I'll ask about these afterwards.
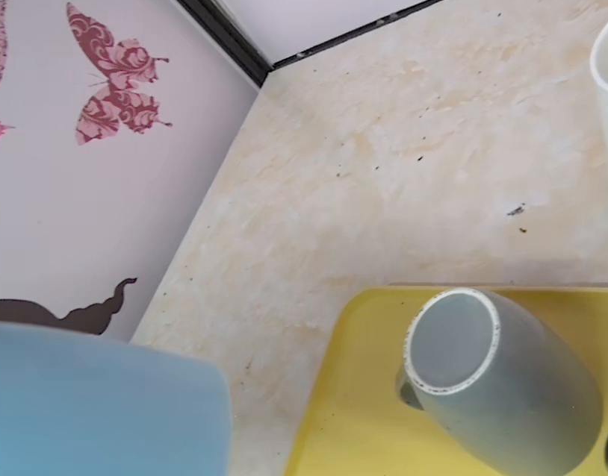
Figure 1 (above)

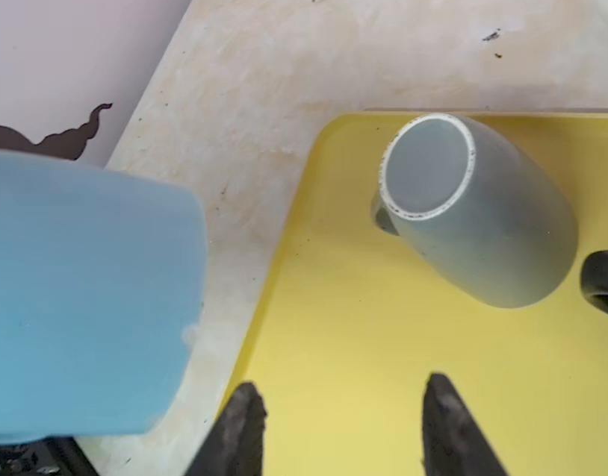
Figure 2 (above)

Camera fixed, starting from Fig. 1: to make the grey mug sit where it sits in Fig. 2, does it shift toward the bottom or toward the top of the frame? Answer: toward the top
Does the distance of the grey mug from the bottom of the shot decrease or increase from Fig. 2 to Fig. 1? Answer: decrease
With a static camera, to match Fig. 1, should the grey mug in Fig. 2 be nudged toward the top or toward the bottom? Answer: toward the bottom
